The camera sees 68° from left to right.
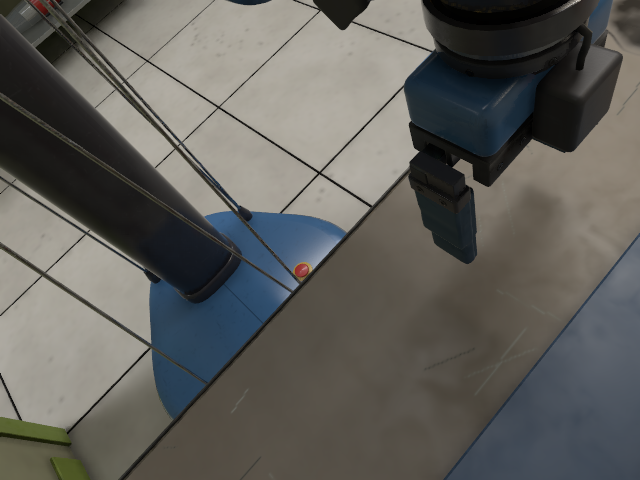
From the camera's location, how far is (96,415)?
139.5cm

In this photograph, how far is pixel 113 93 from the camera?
2.17 m

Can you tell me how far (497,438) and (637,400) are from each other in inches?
3.15

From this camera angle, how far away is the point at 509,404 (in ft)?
0.94

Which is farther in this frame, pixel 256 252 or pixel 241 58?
pixel 241 58

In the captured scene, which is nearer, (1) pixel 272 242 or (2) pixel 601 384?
(2) pixel 601 384

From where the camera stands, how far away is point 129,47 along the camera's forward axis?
7.622 ft

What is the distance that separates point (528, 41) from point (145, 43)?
2466mm

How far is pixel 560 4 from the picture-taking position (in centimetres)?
17.8

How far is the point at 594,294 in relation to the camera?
30.3 cm

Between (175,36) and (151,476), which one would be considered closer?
(151,476)

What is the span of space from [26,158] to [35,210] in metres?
1.45

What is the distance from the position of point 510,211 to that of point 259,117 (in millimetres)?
1539

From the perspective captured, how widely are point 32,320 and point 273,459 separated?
5.411 feet

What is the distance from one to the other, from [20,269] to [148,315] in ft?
2.20

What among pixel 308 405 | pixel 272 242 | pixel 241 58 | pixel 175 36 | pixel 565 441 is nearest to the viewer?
pixel 565 441

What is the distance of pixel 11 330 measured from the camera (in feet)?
5.46

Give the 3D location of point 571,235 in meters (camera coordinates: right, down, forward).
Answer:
(0.178, -0.003, 0.337)

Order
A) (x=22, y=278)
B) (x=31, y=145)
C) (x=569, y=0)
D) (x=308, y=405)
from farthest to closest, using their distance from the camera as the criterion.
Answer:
(x=22, y=278)
(x=31, y=145)
(x=308, y=405)
(x=569, y=0)

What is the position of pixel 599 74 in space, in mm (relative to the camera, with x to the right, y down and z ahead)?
(116, -69, 197)

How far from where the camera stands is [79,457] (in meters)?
1.35

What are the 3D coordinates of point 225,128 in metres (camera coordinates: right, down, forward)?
(-0.361, -0.426, 1.819)

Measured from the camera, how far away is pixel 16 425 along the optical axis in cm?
124.6
